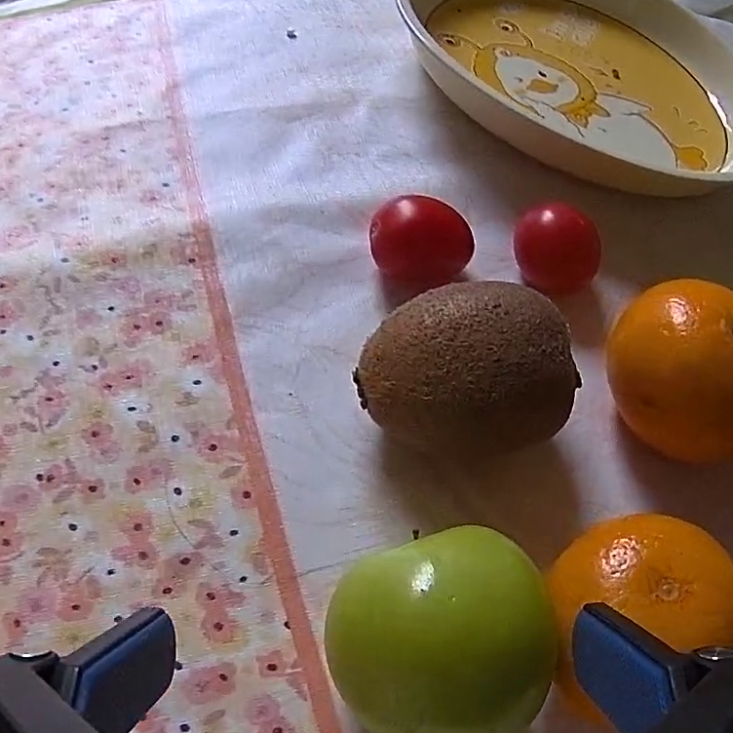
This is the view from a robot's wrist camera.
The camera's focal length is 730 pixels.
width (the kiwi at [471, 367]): 0.061 meters.
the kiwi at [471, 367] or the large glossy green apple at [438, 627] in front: The large glossy green apple.
